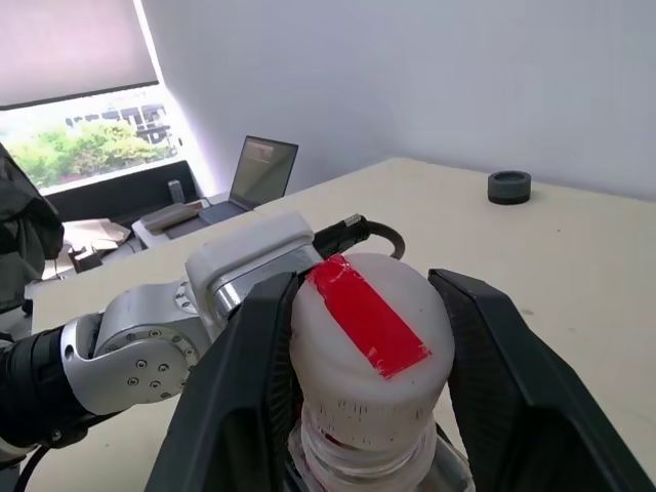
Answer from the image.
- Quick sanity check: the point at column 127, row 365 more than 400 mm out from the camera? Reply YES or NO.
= NO
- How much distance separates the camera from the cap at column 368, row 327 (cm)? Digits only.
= 8.0
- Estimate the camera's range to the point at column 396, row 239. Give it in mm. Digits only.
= 194
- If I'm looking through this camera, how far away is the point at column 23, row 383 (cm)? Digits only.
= 21.7
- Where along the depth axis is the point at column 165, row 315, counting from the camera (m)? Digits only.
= 0.226
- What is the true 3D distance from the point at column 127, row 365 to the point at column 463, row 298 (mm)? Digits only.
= 206
